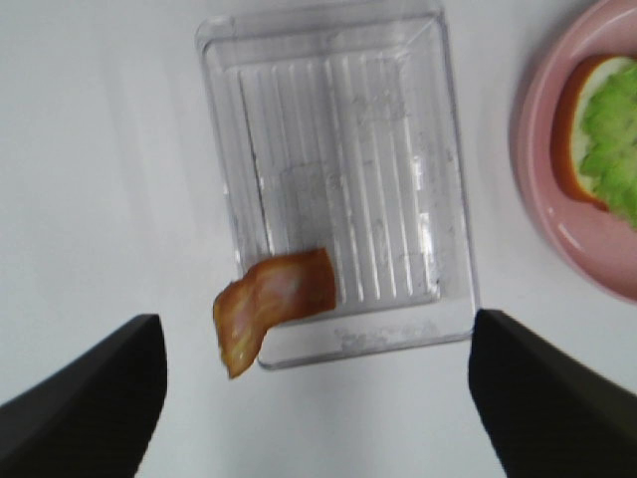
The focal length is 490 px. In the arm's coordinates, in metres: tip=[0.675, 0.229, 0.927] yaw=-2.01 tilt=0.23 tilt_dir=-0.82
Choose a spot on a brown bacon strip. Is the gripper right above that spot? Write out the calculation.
Brown bacon strip: pixel (286, 288)
Spot straight below the gripper: (283, 219)
Offset right in the image: about 0.003 m
Offset up in the image: about -0.043 m
Image right, in the arm's axes = (cos(yaw), sin(yaw)) = (cos(-2.01), sin(-2.01)) = (-0.425, -0.905)
Image up, in the arm's axes = (-sin(yaw), cos(yaw)) = (0.905, -0.425)
Move = offset right * image right + offset up * image up = 0.003 * (-0.425, -0.905) + (-0.043) * (0.905, -0.425) = (-0.040, 0.016) m
New position = tip + move = (0.675, 0.229) + (-0.040, 0.016) = (0.635, 0.245) m
Length of the move = sqrt((-0.040)^2 + 0.016^2) = 0.043 m
Lined up (within 0.02 m)? 0.043 >= 0.02, so no
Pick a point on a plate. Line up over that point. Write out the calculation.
Plate: pixel (595, 243)
Spot straight below the gripper: (283, 219)
Offset right in the image: about 0.209 m
Offset up in the image: about -0.013 m
Image right, in the arm's axes = (cos(yaw), sin(yaw)) = (cos(-2.01), sin(-2.01)) = (-0.425, -0.905)
Image up, in the arm's axes = (-sin(yaw), cos(yaw)) = (0.905, -0.425)
Move = offset right * image right + offset up * image up = 0.209 * (-0.425, -0.905) + (-0.013) * (0.905, -0.425) = (-0.101, -0.184) m
New position = tip + move = (0.675, 0.229) + (-0.101, -0.184) = (0.574, 0.045) m
Length of the move = sqrt((-0.101)^2 + (-0.184)^2) = 0.210 m
Lined up before the move (within 0.02 m)? 0.210 >= 0.02, so no
